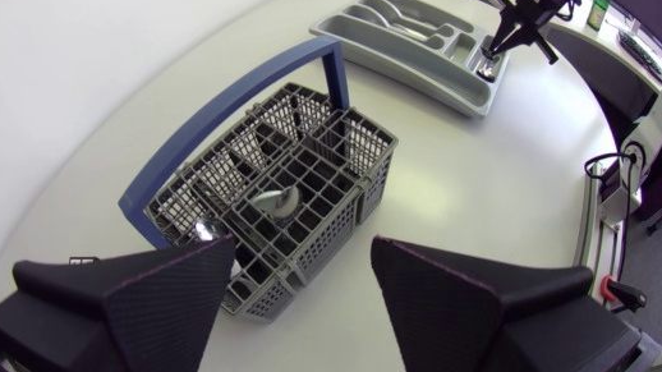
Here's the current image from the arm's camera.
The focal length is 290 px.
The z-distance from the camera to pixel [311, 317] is 11.9 in.
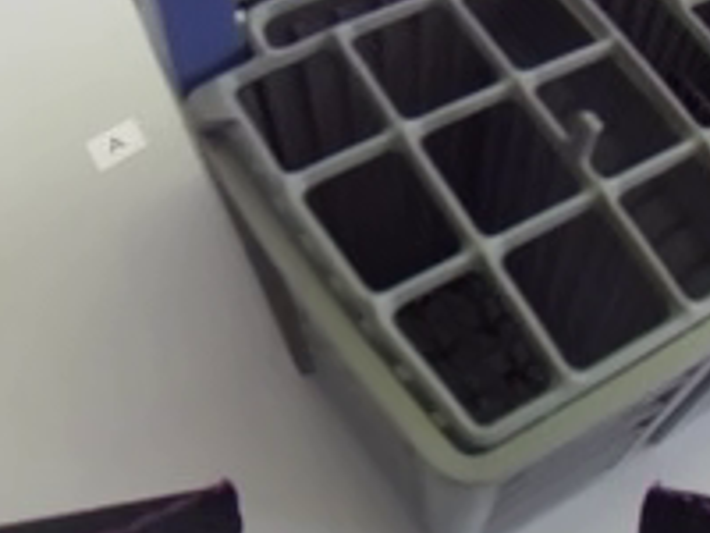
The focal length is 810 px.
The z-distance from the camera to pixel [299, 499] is 7.9 in.
